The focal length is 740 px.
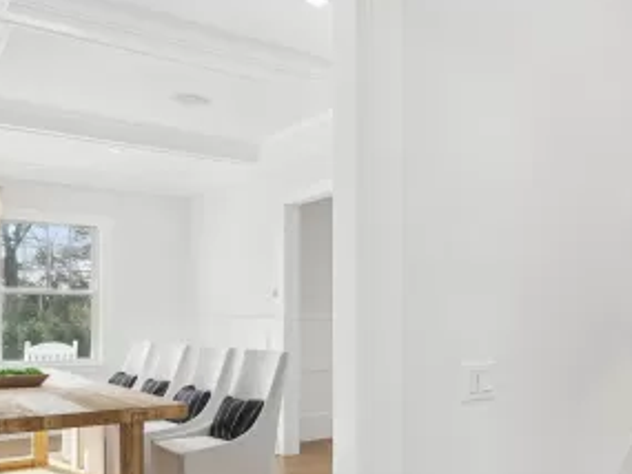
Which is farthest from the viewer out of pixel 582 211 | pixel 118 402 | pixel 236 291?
pixel 236 291

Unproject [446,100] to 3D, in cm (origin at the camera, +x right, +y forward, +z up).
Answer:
(37, 204, 37)

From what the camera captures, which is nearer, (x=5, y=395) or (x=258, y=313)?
(x=5, y=395)

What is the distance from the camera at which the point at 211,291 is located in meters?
8.43

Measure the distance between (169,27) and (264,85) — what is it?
999 millimetres

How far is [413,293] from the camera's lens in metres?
1.93

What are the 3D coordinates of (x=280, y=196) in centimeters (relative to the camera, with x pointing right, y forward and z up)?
(-26, 706, 35)

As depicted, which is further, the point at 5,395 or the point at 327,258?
the point at 327,258

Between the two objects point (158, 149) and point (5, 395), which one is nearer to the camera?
point (5, 395)

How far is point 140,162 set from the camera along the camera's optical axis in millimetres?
7450

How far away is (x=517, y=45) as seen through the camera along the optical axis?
2205mm

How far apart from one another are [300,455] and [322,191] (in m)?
2.35

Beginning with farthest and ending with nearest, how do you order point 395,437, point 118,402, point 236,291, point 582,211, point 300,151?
point 236,291 → point 300,151 → point 118,402 → point 582,211 → point 395,437

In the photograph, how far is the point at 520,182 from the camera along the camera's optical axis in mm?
2163

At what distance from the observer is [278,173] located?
7.10 metres

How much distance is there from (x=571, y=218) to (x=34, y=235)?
730 centimetres

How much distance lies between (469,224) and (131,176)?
21.0 feet

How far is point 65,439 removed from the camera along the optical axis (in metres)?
6.57

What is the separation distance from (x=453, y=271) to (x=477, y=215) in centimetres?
18

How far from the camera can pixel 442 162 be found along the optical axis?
2014 millimetres

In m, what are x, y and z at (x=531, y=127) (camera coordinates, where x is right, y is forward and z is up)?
(0.66, 2.21, 0.34)

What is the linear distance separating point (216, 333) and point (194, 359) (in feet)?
8.33

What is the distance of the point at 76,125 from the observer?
642 centimetres
